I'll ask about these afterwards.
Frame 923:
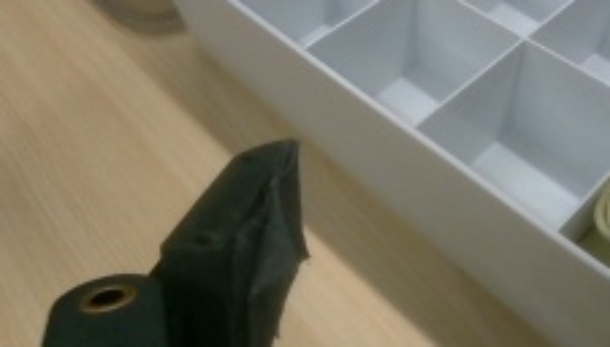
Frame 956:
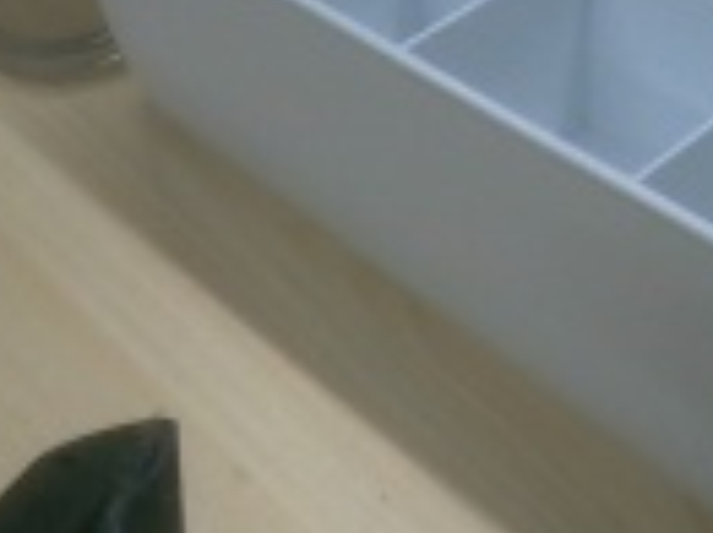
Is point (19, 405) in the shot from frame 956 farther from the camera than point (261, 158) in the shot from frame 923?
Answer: yes
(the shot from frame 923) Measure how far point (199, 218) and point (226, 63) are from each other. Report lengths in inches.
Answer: approx. 9.2 inches
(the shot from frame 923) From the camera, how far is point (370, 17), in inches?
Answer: approx. 9.9 inches
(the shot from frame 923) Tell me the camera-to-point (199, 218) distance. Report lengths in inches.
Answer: approx. 3.0 inches
